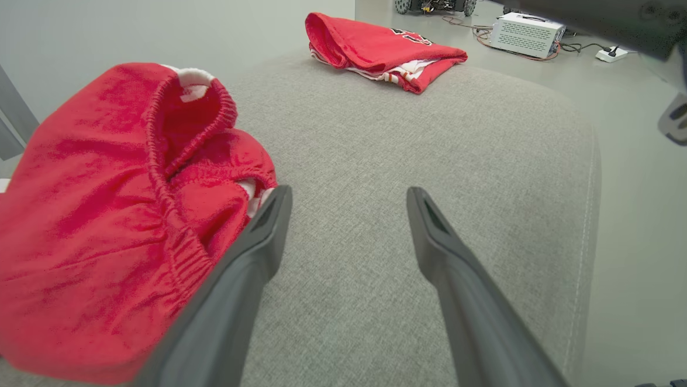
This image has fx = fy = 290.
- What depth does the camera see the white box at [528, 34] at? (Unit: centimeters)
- 153.0 cm.
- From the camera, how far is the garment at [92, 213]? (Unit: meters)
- 0.131 m.
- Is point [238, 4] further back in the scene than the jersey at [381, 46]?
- Yes.
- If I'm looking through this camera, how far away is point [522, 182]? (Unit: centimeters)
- 24.6 cm.
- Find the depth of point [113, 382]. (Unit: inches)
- 4.4 in.
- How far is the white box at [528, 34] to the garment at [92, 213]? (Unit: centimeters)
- 201.8 cm.
